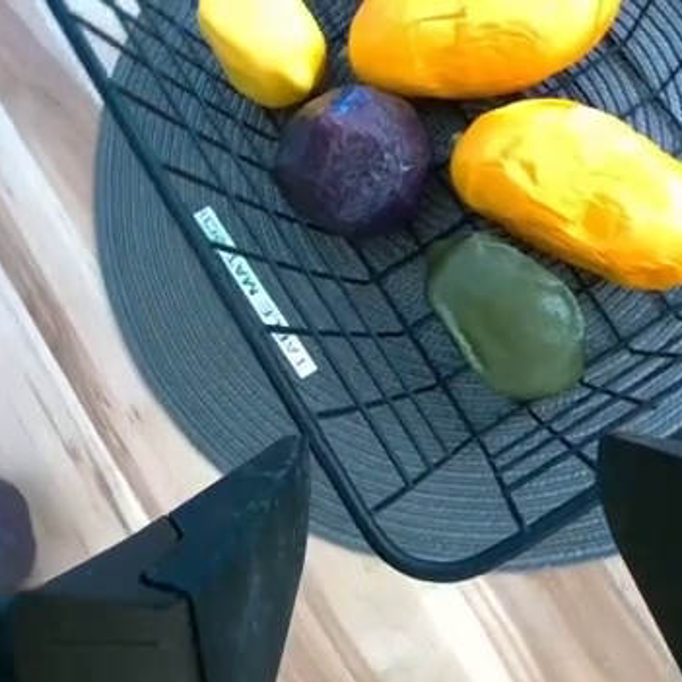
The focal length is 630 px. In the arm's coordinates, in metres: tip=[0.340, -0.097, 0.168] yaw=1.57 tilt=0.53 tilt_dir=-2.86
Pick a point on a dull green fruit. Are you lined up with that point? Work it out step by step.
Dull green fruit: pixel (508, 315)
Spot straight below the gripper: (485, 450)
Gap right in the image ≈ 0.011 m
Gap up in the image ≈ 0.052 m
Image right, in the arm's axes = (cos(yaw), sin(yaw)) = (cos(1.57), sin(1.57)) = (0.001, 1.000)
Image up, in the arm's axes = (-sin(yaw), cos(yaw)) = (-1.000, 0.001)
Move = gap right × image right + gap up × image up = 0.011 × (0.001, 1.000) + 0.052 × (-1.000, 0.001) = (-0.052, 0.011) m
New position = tip + move = (0.340, -0.097) + (-0.052, 0.011) = (0.288, -0.086) m
Distance to move = √((-0.052)² + 0.011²) = 0.053 m
Lined up (within 0.02 m)? 0.053 ≥ 0.02, so no
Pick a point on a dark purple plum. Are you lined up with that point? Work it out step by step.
Dark purple plum: pixel (352, 156)
Spot straight below the gripper: (485, 450)
Gap right in the image ≈ -0.048 m
Gap up in the image ≈ 0.115 m
Image right, in the arm's axes = (cos(yaw), sin(yaw)) = (cos(1.57), sin(1.57)) = (0.001, 1.000)
Image up, in the arm's axes = (-sin(yaw), cos(yaw)) = (-1.000, 0.001)
Move = gap right × image right + gap up × image up = -0.048 × (0.001, 1.000) + 0.115 × (-1.000, 0.001) = (-0.115, -0.048) m
New position = tip + move = (0.340, -0.097) + (-0.115, -0.048) = (0.225, -0.145) m
Distance to move = √((-0.115)² + (-0.048)²) = 0.125 m
Lined up (within 0.02 m)? 0.125 ≥ 0.02, so no
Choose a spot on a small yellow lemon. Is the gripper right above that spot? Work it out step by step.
Small yellow lemon: pixel (265, 45)
Spot straight below the gripper: (485, 450)
Gap right in the image ≈ -0.090 m
Gap up in the image ≈ 0.172 m
Image right, in the arm's axes = (cos(yaw), sin(yaw)) = (cos(1.57), sin(1.57)) = (0.001, 1.000)
Image up, in the arm's axes = (-sin(yaw), cos(yaw)) = (-1.000, 0.001)
Move = gap right × image right + gap up × image up = -0.090 × (0.001, 1.000) + 0.172 × (-1.000, 0.001) = (-0.172, -0.090) m
New position = tip + move = (0.340, -0.097) + (-0.172, -0.090) = (0.168, -0.187) m
Distance to move = √((-0.172)² + (-0.090)²) = 0.194 m
Lined up (within 0.02 m)? 0.194 ≥ 0.02, so no
